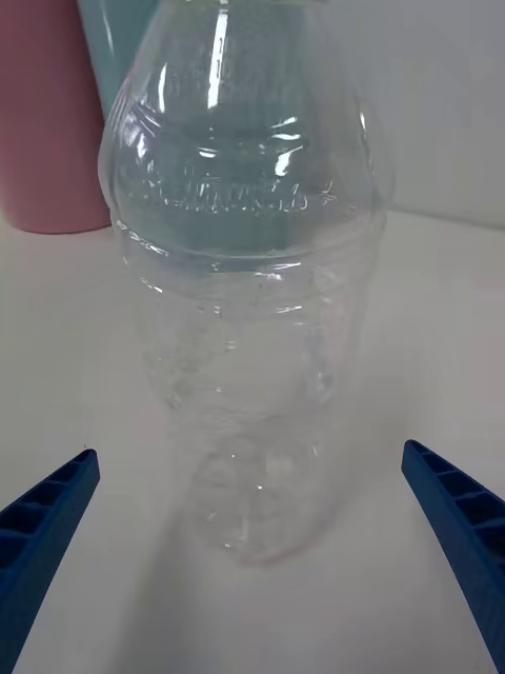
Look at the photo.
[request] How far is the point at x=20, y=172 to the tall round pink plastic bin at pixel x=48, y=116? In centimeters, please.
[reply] They're about 5.5 centimetres apart.
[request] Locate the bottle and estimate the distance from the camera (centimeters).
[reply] x=248, y=304, 27.8 centimetres
